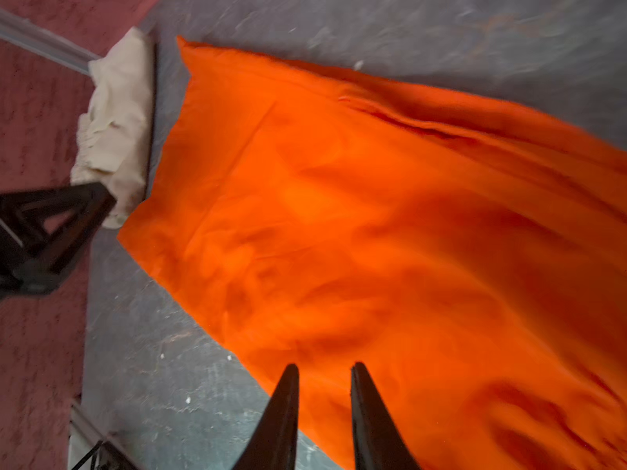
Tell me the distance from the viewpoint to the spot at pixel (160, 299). 397 mm
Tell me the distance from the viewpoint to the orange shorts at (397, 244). 170 mm
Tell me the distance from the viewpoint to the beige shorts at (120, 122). 463 mm
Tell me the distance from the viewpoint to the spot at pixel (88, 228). 247 mm
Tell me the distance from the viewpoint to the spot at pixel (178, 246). 346 mm
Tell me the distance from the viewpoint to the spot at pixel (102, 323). 525 mm
